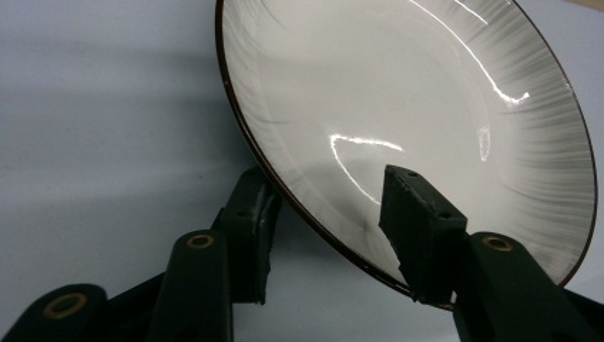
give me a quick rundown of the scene A shiny white plate with a dark brown rim sits at an angle between the black jaws of a gripper. The surface around it is plain and pale bluish-grey. Bright light reflections show on the plate's glaze.
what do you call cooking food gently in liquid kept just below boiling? Simmering
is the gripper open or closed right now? It's open, with a clear gap between the two jaws.
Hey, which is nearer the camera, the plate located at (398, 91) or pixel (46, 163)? Pixel (46, 163)
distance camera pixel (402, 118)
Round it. Approx. 16 centimeters
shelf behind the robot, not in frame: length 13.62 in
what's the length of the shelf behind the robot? 13.62 in
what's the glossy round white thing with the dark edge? A plate
